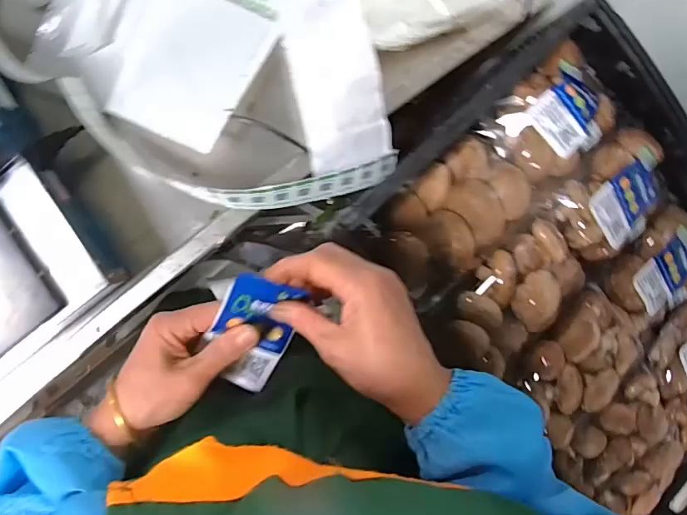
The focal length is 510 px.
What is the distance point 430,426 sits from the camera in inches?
12.18

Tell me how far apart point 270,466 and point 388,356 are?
0.365 feet

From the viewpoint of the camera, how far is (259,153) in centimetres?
56.4

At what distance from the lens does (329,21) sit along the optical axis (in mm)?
494

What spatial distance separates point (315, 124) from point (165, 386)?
29.6 centimetres

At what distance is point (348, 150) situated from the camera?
0.518 meters

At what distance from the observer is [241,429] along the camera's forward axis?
35.2 cm

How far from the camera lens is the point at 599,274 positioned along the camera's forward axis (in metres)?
0.551

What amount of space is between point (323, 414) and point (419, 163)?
221 mm

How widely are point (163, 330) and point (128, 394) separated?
53mm

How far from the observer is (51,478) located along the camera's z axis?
0.911 feet

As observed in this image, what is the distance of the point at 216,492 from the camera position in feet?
0.694

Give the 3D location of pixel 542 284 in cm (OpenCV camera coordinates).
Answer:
(19.1, 2.3, 46.3)

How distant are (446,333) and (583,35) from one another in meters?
0.362

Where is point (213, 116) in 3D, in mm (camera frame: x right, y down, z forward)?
(-129, -146, 498)

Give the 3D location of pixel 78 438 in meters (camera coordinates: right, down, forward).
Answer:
(-0.178, 0.124, 0.300)

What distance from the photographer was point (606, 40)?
1.526ft
